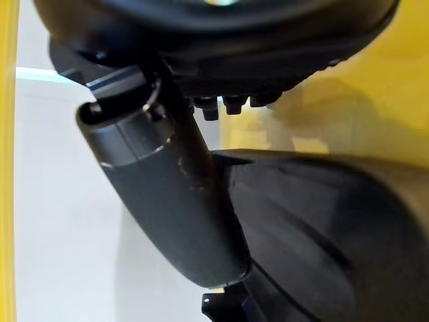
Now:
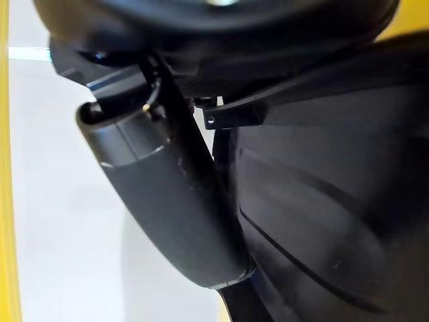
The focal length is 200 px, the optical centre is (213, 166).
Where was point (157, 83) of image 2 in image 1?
on the gripper
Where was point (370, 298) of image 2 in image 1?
out of view
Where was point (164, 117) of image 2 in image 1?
on the gripper
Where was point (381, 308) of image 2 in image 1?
out of view
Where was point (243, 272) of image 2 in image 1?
on the gripper
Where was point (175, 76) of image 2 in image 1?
on the gripper
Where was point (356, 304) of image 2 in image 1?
out of view
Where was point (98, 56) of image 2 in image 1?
on the gripper
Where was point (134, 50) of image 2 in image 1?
on the gripper
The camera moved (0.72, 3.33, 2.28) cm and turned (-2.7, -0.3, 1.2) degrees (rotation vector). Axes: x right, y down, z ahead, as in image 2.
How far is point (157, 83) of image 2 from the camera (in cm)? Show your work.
Same point in image 1: it moves with the camera, so can't triangulate
Estimated depth ≈ 5.8 cm
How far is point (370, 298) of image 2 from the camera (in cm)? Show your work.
Same point in image 1: out of view, so can't triangulate
Estimated depth ≈ 7.7 cm
